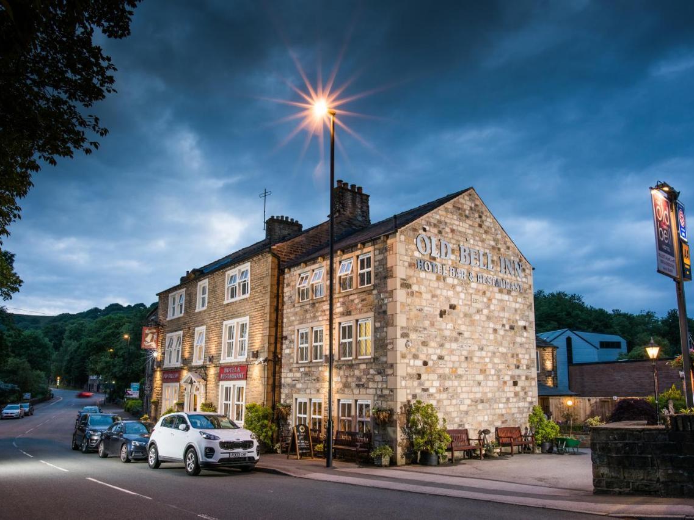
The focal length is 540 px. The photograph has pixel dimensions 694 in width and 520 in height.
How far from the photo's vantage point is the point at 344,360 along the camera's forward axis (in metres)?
19.5

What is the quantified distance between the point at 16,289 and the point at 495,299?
4005cm

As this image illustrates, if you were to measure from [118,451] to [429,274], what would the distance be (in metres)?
12.8

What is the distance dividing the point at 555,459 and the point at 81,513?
1508cm

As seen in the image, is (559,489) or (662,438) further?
(559,489)

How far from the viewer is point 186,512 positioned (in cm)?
900

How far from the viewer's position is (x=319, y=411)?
804 inches

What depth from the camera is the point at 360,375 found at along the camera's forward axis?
18.6 meters

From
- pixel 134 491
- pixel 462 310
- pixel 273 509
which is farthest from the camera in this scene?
pixel 462 310

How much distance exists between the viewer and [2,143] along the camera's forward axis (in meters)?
10.3

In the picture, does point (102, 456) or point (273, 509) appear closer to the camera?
point (273, 509)

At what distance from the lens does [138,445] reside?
17870mm

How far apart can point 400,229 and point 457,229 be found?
349 centimetres

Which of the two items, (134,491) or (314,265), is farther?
(314,265)

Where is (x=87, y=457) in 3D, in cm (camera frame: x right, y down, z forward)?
(-967, 737, 1983)

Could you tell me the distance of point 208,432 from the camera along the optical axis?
14608mm

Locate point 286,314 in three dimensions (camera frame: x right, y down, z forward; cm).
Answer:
(-260, 237, 2323)

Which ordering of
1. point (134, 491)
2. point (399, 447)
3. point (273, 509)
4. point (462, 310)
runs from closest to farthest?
1. point (273, 509)
2. point (134, 491)
3. point (399, 447)
4. point (462, 310)

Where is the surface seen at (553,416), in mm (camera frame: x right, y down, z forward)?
(11908, 9062, 31490)

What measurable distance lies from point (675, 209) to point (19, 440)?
31.2 m

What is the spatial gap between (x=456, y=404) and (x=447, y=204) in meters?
7.32

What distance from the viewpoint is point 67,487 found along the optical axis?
1192 cm

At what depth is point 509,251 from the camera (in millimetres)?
23002
